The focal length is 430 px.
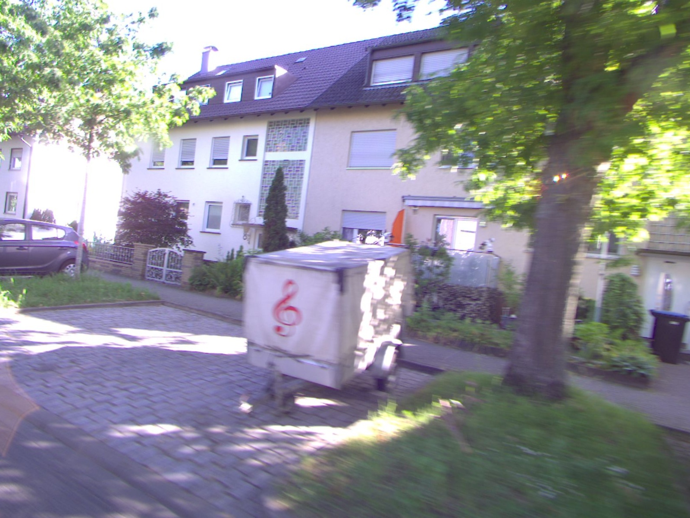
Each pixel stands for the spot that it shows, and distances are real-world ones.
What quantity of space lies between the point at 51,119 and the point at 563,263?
31.1 feet

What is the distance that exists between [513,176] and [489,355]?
13.2ft

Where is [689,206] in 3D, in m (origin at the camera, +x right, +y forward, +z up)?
(4.06, 5.15, 0.59)

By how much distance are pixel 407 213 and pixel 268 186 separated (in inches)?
245

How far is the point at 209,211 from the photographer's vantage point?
19031mm

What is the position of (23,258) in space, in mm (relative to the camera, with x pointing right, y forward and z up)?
(-7564, 9825, 5)

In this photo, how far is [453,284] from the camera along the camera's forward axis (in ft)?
38.9

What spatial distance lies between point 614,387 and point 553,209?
3.66m

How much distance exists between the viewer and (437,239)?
1392cm

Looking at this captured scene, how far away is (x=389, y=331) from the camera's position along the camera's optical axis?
524 centimetres

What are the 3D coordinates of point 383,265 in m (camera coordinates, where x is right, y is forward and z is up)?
(0.43, 4.81, -0.07)

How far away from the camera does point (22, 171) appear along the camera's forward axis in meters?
27.2

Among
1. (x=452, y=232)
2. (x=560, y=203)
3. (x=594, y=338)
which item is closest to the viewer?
(x=560, y=203)

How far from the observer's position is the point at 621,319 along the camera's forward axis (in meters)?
8.47

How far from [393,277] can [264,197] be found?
13.4 m

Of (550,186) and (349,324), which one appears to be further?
(550,186)

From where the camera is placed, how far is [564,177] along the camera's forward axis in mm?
4491

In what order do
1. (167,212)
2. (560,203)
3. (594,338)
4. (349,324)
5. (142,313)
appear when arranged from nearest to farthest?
(349,324) → (560,203) → (594,338) → (142,313) → (167,212)

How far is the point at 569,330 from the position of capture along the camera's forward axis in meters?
4.49

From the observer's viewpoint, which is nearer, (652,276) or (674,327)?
(674,327)

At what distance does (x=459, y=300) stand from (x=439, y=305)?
2.36 feet

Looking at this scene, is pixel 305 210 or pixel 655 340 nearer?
pixel 655 340

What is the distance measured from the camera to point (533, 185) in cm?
605
